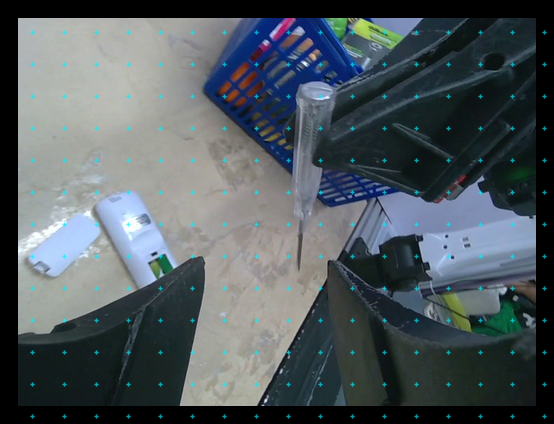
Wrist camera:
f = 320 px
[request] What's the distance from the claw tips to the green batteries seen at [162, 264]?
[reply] Something like 0.20 metres.
